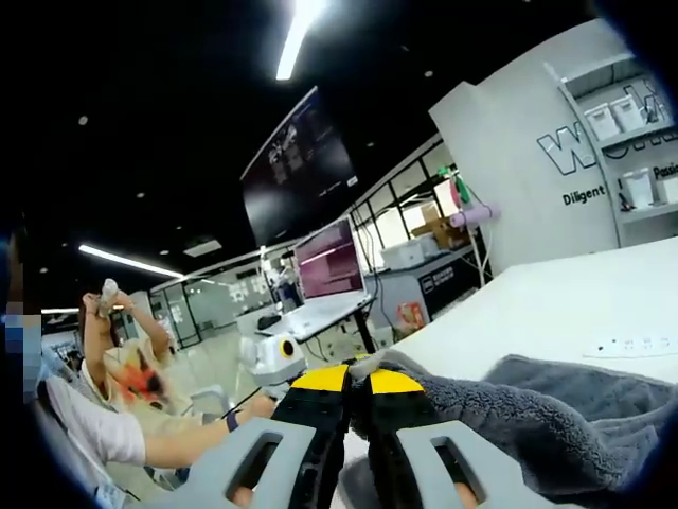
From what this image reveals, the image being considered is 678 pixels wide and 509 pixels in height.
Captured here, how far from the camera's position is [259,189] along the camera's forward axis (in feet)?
3.62

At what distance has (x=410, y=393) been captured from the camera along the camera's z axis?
0.08 m

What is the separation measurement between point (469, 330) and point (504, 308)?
109 mm

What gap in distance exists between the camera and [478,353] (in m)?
0.27

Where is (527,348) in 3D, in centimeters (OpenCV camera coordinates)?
(23.8, 11.4, 22.1)

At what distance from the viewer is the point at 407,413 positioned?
2.62 inches

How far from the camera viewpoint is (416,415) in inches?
2.54

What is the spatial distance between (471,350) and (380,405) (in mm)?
278

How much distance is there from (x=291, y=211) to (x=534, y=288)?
950 mm

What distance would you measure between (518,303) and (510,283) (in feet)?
0.53

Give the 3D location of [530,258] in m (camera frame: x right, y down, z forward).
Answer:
(0.693, -0.028, 0.673)

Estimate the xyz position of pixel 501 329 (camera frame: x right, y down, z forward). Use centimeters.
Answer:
(25.0, 10.7, 30.5)

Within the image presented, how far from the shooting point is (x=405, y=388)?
0.08m

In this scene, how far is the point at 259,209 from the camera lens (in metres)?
1.14

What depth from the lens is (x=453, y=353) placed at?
11.70 inches

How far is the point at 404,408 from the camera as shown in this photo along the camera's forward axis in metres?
0.07
